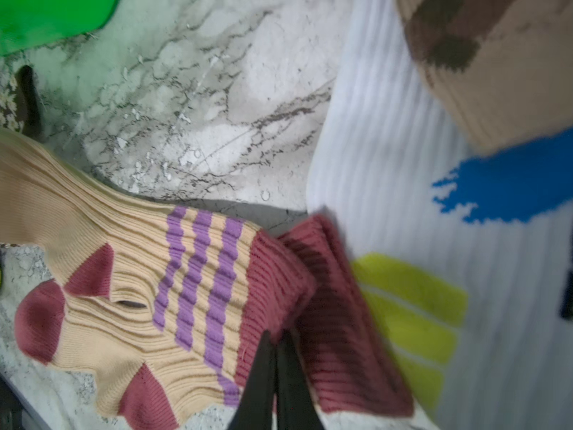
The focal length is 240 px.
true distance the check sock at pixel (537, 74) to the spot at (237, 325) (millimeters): 149
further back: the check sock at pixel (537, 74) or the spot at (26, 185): spot at (26, 185)
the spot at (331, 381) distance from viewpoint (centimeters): 9.7
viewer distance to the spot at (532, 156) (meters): 0.072
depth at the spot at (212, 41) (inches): 5.4
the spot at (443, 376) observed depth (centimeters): 8.4
